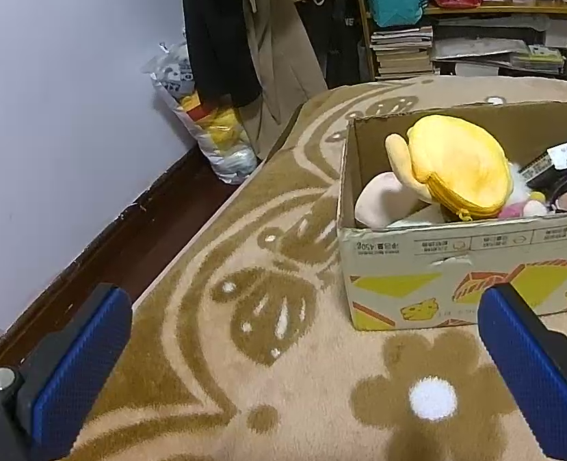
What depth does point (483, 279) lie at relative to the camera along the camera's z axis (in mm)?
259

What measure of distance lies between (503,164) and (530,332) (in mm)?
223

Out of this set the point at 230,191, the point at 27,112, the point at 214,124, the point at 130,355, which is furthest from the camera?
the point at 230,191

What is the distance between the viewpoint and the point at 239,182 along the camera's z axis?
4.520ft

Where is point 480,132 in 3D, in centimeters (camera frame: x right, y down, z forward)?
(14.0, -6.7, 27.2)

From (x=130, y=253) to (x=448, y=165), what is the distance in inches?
44.85

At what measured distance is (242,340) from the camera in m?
0.35

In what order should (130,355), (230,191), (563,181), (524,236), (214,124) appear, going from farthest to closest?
(230,191), (214,124), (130,355), (563,181), (524,236)

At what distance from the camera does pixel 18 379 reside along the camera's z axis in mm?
68

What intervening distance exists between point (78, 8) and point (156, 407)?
3.449 ft

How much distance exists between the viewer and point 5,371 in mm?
69

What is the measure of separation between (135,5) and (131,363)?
111.4 cm

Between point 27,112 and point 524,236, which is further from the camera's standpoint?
point 27,112

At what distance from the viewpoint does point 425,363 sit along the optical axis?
28.3 centimetres

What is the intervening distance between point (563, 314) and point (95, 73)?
1.17 meters

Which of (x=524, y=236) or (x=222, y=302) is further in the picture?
(x=222, y=302)

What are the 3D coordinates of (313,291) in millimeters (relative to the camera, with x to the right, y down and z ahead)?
(26, 53, 364)

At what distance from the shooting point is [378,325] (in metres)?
0.31

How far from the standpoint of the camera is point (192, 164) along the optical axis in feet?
4.67

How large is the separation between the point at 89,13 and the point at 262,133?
64.2 centimetres

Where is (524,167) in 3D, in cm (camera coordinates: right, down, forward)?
(21.2, -4.9, 32.7)

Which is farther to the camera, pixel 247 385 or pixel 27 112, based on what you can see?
pixel 27 112

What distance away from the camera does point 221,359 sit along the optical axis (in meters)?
0.34
